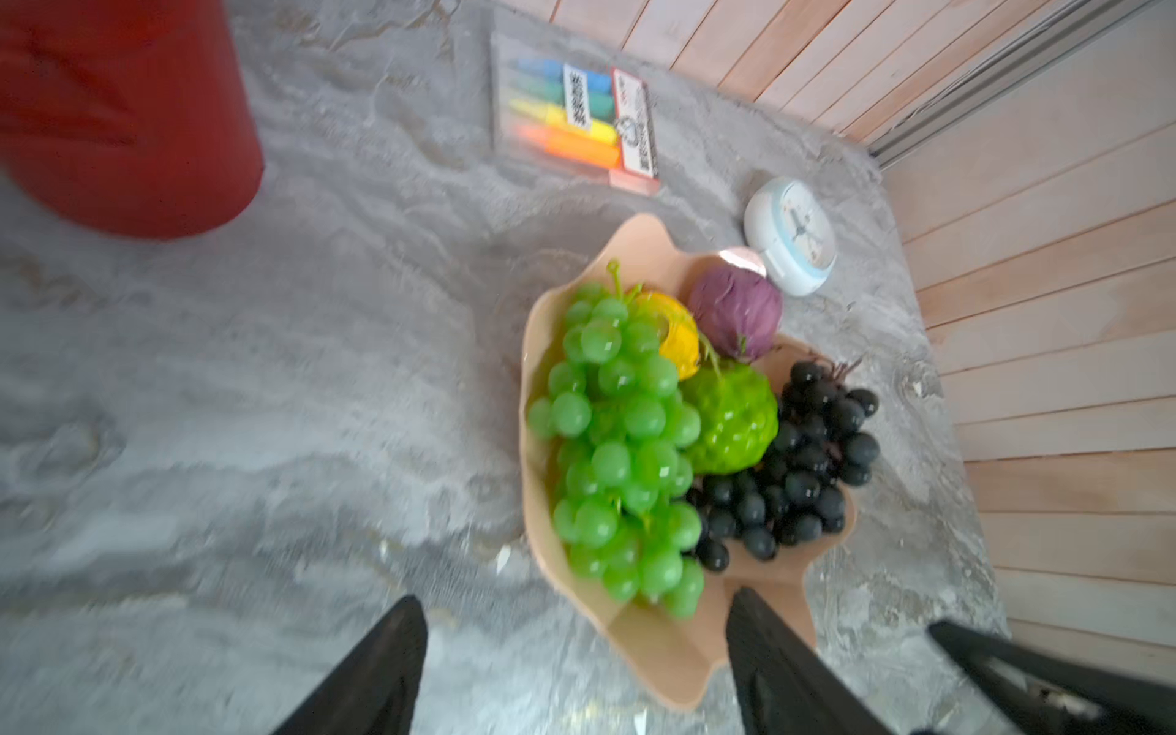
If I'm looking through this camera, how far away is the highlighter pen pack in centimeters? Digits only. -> 30.1
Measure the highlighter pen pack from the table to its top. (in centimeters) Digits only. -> 2.0
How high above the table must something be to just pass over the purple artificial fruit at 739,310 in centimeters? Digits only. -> 8.5
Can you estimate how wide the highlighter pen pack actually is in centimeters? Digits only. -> 8.4
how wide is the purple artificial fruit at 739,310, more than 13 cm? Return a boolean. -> False
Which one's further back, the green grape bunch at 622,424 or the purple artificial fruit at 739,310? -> purple artificial fruit
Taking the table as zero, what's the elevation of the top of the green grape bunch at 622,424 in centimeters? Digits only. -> 9.9
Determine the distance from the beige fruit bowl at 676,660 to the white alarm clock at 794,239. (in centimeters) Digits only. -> 35.2
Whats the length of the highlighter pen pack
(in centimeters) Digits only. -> 13.1
